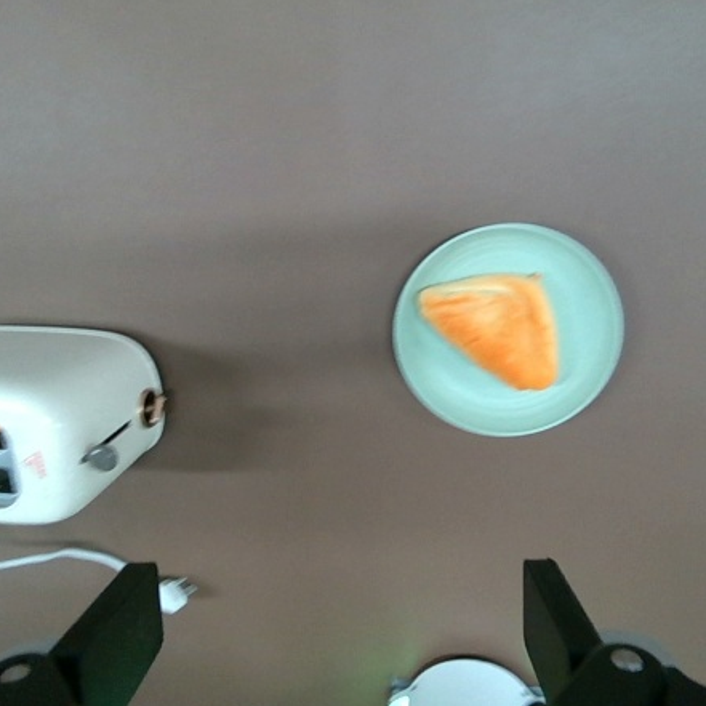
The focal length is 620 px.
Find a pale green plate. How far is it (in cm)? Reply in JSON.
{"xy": [463, 394], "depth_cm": 58.9}
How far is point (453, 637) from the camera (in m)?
0.696
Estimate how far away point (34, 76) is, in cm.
56.0
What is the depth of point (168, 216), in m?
0.585
